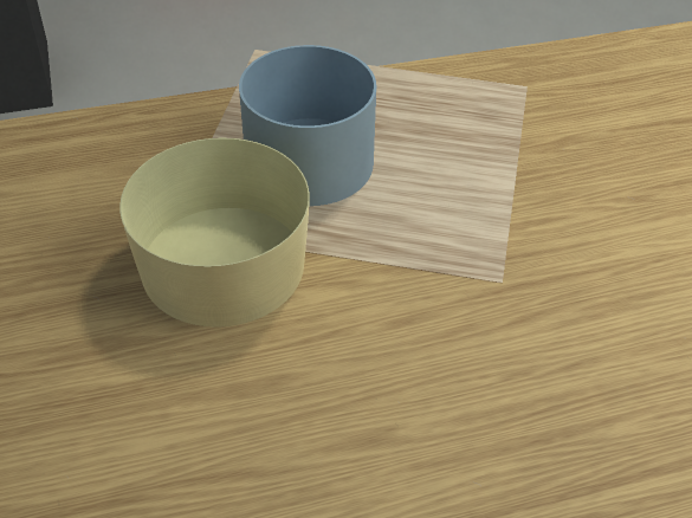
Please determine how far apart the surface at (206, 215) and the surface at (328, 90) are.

~23.1 cm

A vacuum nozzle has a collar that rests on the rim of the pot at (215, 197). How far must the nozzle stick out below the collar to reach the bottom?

~10.0 cm

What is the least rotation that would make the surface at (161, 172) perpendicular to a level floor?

~4°

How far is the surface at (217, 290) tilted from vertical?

~4°

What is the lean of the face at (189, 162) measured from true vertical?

~4°

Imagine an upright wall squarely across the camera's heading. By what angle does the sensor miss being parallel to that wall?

~47°

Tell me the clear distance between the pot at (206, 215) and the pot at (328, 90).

~2.0 cm

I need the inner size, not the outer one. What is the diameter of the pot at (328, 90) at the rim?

~15.4 cm

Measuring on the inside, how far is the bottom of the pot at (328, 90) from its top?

~11.2 cm

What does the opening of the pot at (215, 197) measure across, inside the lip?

~19.5 cm

